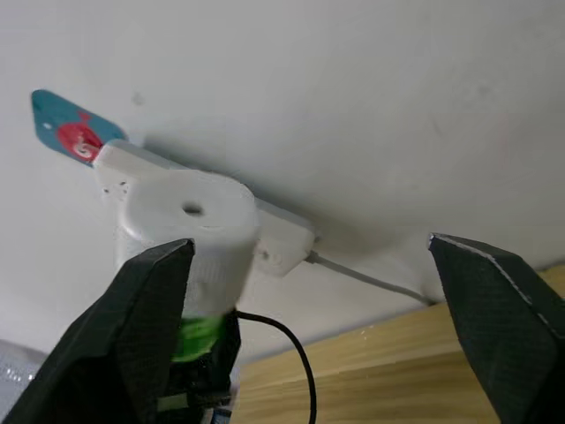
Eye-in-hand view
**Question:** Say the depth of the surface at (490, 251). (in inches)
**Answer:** Estimated at 3.1 inches.

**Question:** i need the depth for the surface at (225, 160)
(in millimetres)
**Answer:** 279 millimetres.

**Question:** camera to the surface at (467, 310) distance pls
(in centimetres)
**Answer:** I'd estimate 8.4 centimetres.

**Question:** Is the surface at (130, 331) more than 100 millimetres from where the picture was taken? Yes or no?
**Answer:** no

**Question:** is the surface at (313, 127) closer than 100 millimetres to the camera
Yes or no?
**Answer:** no

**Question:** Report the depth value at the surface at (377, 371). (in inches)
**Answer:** Maybe 15.8 inches.

